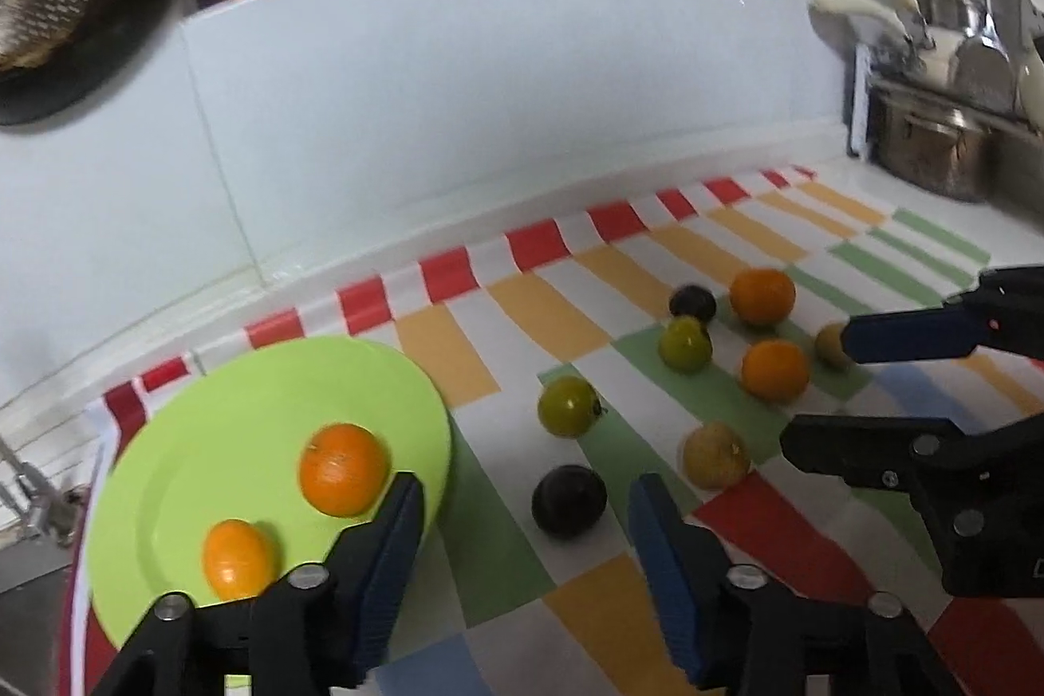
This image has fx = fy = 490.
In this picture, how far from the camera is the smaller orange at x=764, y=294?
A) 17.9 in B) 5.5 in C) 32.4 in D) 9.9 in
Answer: D
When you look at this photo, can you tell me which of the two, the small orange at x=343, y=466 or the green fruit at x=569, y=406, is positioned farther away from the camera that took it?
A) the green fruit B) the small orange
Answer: A
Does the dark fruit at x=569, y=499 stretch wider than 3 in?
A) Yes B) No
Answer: B
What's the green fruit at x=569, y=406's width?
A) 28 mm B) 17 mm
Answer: A
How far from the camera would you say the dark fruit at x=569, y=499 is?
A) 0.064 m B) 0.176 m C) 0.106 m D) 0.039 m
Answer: B
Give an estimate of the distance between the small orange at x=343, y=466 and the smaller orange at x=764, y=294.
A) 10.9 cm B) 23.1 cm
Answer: B
